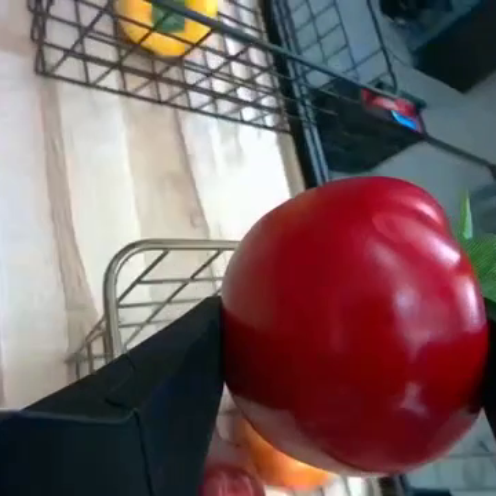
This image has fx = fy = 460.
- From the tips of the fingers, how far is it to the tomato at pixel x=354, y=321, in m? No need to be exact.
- 0.03 metres
